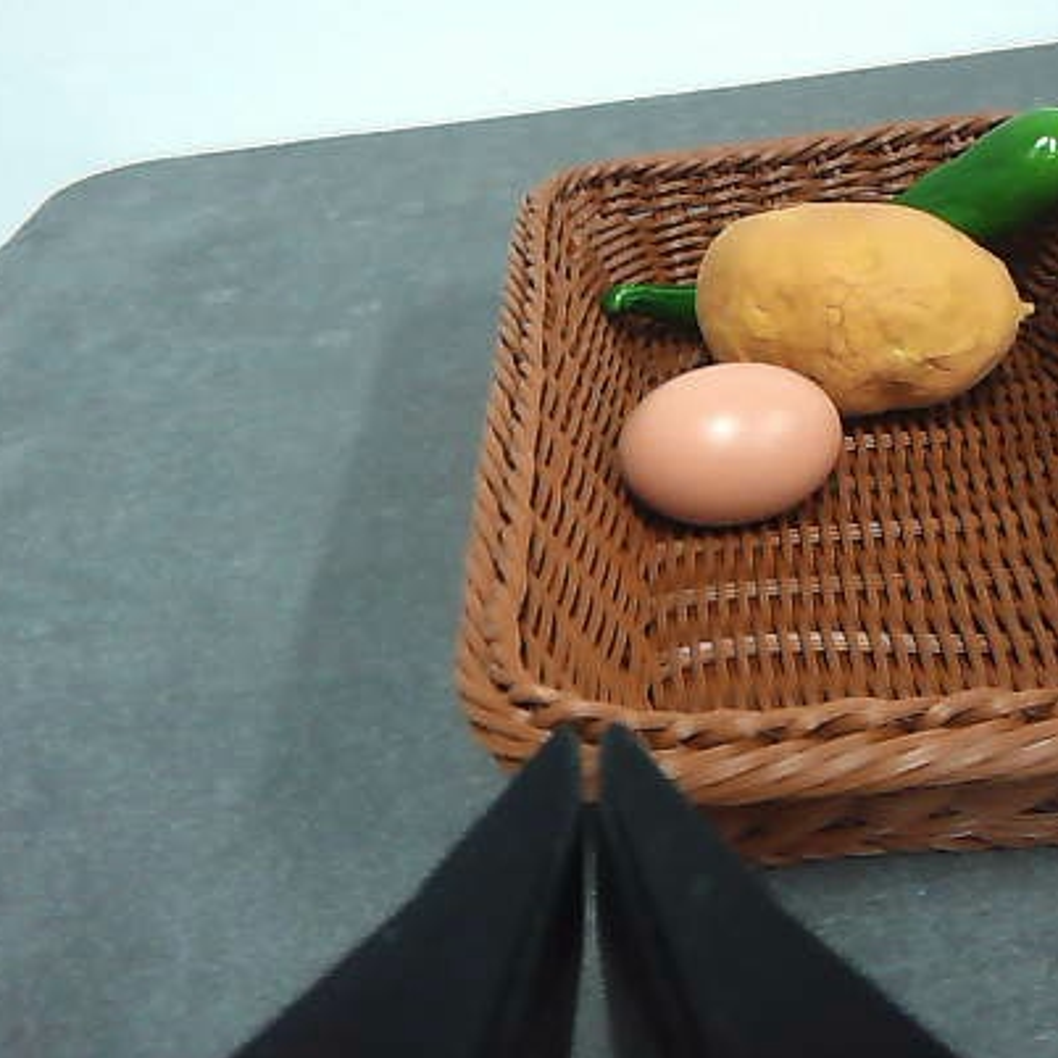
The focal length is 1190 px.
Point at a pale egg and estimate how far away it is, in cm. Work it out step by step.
Position in the image: (730, 443)
Edges: (619, 444), (840, 444)
Size in pixels = 840 - 619 = 221 px
Physical size ≈ 5.9 cm
Distance from the camera = focal length × physical size / size in pixels = 1190 × 5.9 / 221 = 31.8 cm
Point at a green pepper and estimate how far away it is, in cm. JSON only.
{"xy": [1006, 169], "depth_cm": 37.4}
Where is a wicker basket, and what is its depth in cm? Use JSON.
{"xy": [914, 725], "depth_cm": 19.5}
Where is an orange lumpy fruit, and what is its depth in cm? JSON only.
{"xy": [861, 303], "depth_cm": 33.0}
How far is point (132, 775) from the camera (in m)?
0.293
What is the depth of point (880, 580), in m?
0.305
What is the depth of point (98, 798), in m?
0.287
